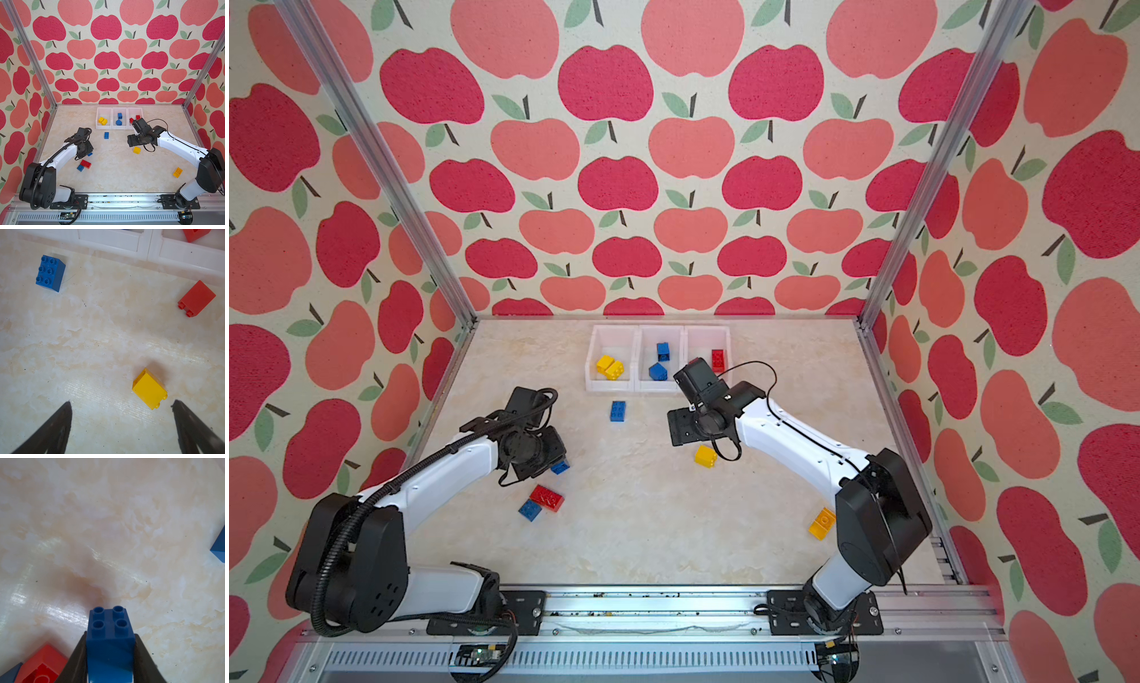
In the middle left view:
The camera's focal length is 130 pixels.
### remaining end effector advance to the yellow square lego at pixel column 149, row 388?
0.064 m.

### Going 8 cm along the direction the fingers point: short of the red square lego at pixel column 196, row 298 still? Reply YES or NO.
YES.

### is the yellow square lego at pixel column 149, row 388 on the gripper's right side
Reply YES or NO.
YES.

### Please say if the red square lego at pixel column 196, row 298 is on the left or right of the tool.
Right.

